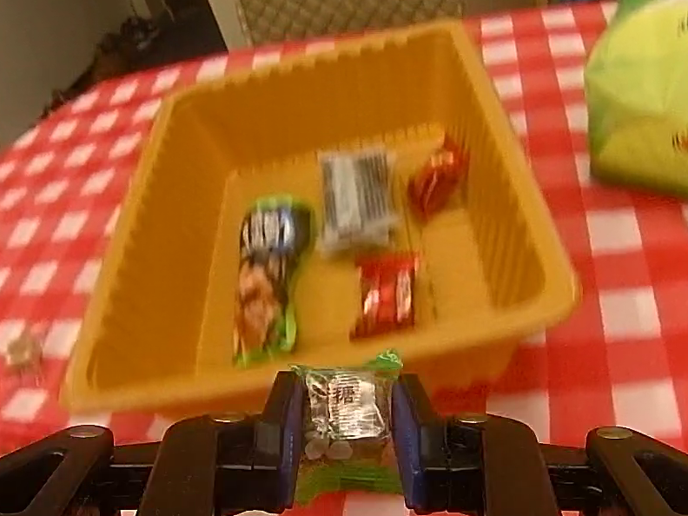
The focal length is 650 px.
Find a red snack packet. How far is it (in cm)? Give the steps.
Pixel: (389, 277)
Opposite edges: (361, 294), (414, 298)
Apparent size = sqrt((414 - 361)**2 + (298 - 294)**2) = 53 px
Real size ~ 2.7 cm
Depth = focal length * real size / apparent size = 650 * 2.7 / 53 = 33.1 cm
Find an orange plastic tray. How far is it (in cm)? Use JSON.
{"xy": [234, 140], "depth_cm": 45.8}
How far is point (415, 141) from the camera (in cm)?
43.8
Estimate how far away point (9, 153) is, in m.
0.642
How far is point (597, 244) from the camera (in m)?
0.324
